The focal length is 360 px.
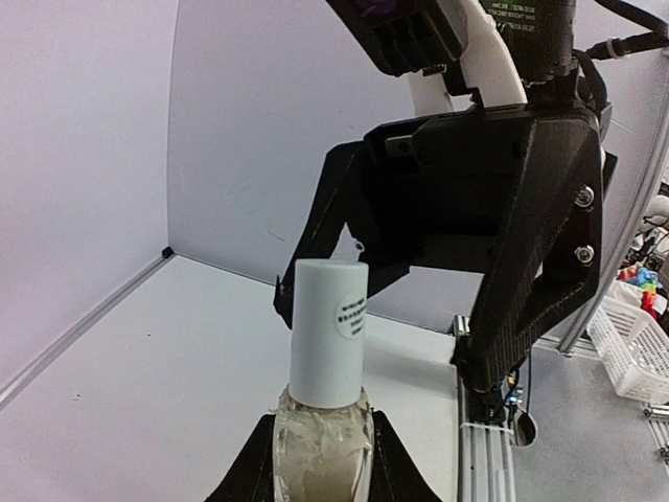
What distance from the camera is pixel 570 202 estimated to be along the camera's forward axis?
0.274ft

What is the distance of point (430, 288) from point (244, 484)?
741 millimetres

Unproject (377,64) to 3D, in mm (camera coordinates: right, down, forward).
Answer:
(19, -65, 117)

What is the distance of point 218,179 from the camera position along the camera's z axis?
0.78m

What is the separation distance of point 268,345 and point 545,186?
0.62 meters

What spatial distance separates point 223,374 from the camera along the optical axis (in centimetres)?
56.3

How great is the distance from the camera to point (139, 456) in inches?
15.40

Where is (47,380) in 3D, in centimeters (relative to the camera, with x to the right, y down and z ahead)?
(-47.3, 23.1, 44.7)

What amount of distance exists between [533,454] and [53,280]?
903 mm

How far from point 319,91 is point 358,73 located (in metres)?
0.08

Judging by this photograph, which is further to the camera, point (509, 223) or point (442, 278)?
point (442, 278)

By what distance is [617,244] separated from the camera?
23.43 inches

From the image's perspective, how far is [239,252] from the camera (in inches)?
33.23

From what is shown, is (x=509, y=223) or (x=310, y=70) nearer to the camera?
(x=509, y=223)

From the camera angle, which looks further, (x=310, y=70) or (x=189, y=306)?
(x=189, y=306)

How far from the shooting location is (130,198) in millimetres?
692

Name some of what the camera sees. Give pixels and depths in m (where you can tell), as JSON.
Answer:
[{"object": "white basket", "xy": [637, 350]}, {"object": "small nail polish bottle", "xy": [322, 445], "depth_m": 0.065}]

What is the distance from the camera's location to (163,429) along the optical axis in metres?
0.44
